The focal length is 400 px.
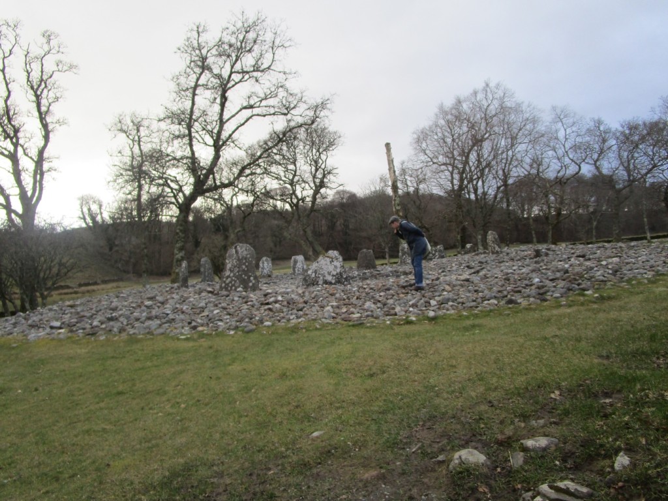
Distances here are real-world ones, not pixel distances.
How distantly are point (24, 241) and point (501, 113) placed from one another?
26.6 m

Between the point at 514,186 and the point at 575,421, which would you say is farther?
the point at 514,186

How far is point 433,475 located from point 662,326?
305cm

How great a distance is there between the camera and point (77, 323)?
30.5ft

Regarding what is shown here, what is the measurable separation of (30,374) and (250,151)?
19232mm

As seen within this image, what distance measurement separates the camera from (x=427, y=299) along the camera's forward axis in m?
8.12

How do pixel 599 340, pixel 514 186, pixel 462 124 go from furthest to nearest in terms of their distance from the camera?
pixel 514 186, pixel 462 124, pixel 599 340

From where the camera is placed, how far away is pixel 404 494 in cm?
226

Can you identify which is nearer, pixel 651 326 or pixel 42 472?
pixel 42 472

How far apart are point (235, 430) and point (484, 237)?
41.9m

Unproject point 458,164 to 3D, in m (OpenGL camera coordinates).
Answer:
(8.78, 6.08, -28.34)

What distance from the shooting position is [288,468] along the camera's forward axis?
276cm

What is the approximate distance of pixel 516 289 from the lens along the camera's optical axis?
8.09m

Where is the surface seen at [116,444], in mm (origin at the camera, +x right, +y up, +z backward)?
(-1916, -1709, -3551)

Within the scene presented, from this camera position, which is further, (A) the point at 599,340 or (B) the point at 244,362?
(B) the point at 244,362

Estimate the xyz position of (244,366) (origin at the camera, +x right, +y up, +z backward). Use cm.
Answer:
(-118, -154, -532)

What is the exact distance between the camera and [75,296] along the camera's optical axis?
886 inches

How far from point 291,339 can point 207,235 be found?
26.7m

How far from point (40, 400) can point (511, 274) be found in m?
9.45

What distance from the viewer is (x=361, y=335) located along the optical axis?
20.5 feet

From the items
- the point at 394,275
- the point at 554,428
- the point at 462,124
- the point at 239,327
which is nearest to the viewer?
the point at 554,428

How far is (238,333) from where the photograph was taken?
7.33 metres

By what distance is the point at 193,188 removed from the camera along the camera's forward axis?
1944 centimetres
